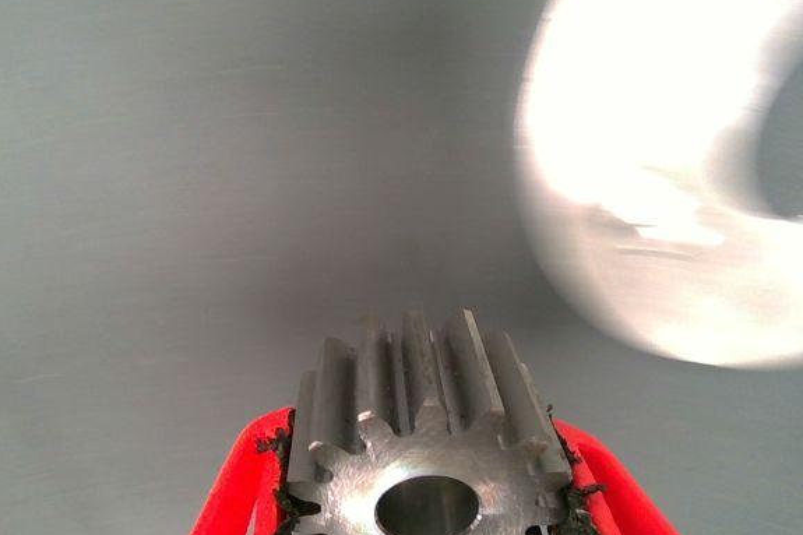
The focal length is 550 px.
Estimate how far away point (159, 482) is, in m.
0.177
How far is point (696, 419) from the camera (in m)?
0.184
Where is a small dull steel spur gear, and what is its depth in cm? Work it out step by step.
Pixel: (429, 465)
Edge pixels: (291, 493), (543, 409)
Size in pixels = √((543 − 291)² + (493 − 409)²) = 266 px
True size ≈ 3.8 cm
Depth = focal length × true size ÷ size in pixels = 550 × 3.8 ÷ 266 = 7.9 cm
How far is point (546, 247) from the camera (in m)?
0.147
